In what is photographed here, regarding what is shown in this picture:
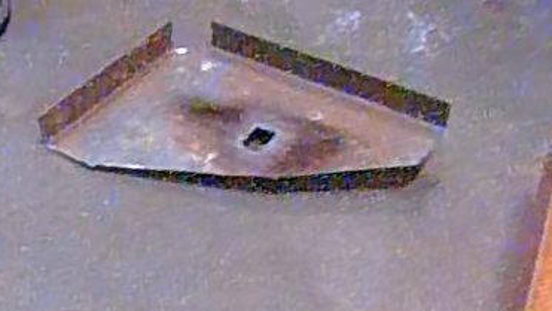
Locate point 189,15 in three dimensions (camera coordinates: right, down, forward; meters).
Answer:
(-0.115, -0.186, 1.126)

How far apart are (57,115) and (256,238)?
0.244 m

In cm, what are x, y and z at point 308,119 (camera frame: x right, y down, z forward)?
(3.3, -3.6, 87.3)

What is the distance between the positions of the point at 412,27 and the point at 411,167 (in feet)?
1.000

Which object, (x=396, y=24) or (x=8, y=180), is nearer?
(x=8, y=180)

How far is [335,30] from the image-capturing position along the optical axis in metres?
1.079

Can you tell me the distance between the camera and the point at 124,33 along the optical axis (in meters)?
1.054

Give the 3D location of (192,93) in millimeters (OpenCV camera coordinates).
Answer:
(-88, -66, 887)

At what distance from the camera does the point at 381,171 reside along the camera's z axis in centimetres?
84.4

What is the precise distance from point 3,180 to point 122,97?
0.156 meters

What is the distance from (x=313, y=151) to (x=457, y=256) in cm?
17.0

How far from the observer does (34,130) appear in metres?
0.831

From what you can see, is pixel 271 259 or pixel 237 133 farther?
pixel 237 133

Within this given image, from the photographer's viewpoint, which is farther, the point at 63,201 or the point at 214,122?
the point at 214,122

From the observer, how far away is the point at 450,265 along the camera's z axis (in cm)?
78.2

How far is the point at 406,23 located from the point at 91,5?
0.405 meters

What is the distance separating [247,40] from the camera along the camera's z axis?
94.7 centimetres

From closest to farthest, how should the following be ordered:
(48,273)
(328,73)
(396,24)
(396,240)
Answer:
1. (48,273)
2. (396,240)
3. (328,73)
4. (396,24)

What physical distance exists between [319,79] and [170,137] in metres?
0.174

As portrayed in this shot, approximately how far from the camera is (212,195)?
0.809m

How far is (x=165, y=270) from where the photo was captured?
2.441ft

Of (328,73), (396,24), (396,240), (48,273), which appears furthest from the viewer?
(396,24)

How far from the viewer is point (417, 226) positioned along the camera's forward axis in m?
0.808
